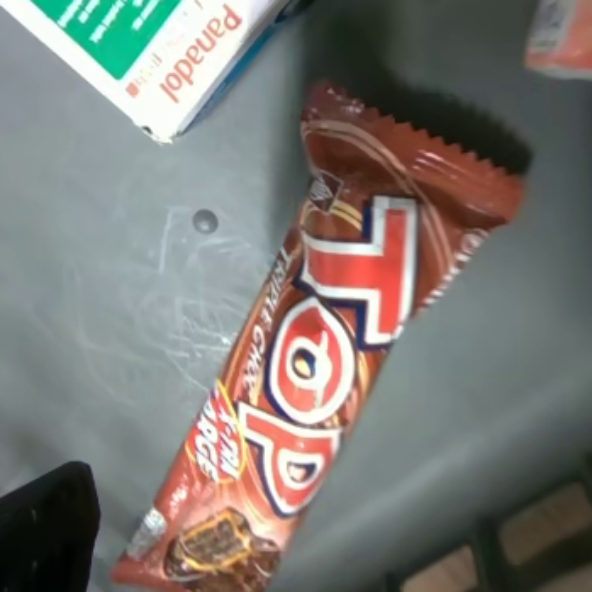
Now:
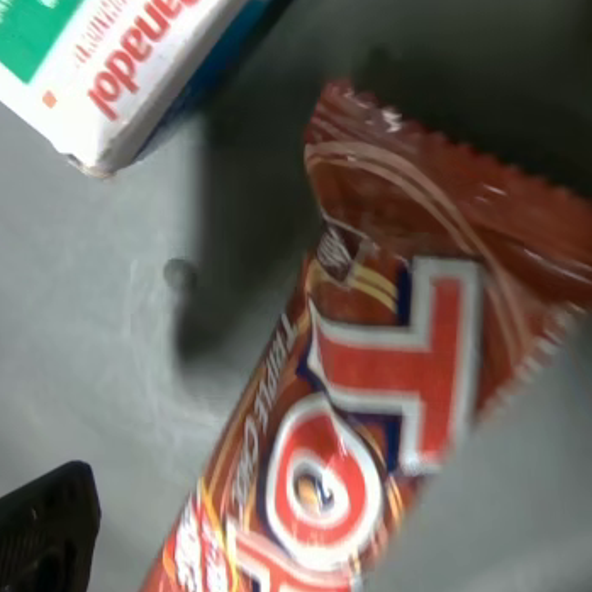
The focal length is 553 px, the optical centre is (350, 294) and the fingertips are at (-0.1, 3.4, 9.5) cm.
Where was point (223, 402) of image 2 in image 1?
[234, 323]
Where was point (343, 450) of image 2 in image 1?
[326, 331]
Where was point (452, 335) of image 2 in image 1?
[399, 246]
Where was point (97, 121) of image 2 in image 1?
[166, 103]
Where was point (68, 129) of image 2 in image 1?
[145, 109]
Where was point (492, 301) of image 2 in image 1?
[425, 224]
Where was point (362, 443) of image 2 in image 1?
[339, 324]
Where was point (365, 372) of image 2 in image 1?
[341, 272]
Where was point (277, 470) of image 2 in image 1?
[279, 355]
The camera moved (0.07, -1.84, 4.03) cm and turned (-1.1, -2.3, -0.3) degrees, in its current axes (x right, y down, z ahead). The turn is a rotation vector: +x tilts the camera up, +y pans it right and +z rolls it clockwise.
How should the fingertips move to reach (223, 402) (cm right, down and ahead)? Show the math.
Match in image 1: (234, 323)
Lens distortion: small
With the camera's turn undone = (234, 323) rotated by (1.1, 2.3, 0.3) degrees = (257, 312)
Shift in y = 312 − 402 = -90 px
Pixels from centre = 312 − 294 = 18 px
Depth = (focal length × move down − pixels from centre × move ahead) ÷ shift = (553 × (-1.84) − 18 × 4.03) ÷ (-90) = (-1017.52 − 72.54) ÷ (-90) = -1090.06 ÷ (-90) = 12.1 cm
Right of the camera = (x − centre x) × depth ÷ focal length = (223 − 350) × 12.1 ÷ 553 = -2.8 cm
Down from the camera = (y − centre y) × depth ÷ focal length = (402 − 294) × 12.1 ÷ 553 = 2.4 cm
From the fingertips = (right, down, depth) − fingertips = (-2.8, 2.4, 12.1) − (-0.1, 3.4, 9.5) = (-2.7, -1.0, 2.6) cm
Is that point where the fingertips would close? no
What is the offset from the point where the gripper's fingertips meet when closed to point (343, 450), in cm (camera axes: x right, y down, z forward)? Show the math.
Match in image 1: (326, 331)
Lens distortion: small
With the camera's turn undone = (326, 331) rotated by (1.1, 2.3, 0.3) degrees = (348, 320)
Shift in y = 320 − 450 = -130 px
Pixels from centre = 320 − 294 = 26 px
Depth = (focal length × move down − pixels from centre × move ahead) ÷ shift = (553 × (-1.84) − 26 × 4.03) ÷ (-130) = (-1017.52 − 104.78) ÷ (-130) = -1122.3 ÷ (-130) = 8.6 cm
Right of the camera = (x − centre x) × depth ÷ focal length = (343 − 350) × 8.6 ÷ 553 = -0.1 cm
Down from the camera = (y − centre y) × depth ÷ focal length = (450 − 294) × 8.6 ÷ 553 = 2.4 cm
From the fingertips = (right, down, depth) − fingertips = (-0.1, 2.4, 8.6) − (-0.1, 3.4, 9.5) = (0.0, -1.0, -0.9) cm
Is that point where the fingertips would close? maybe
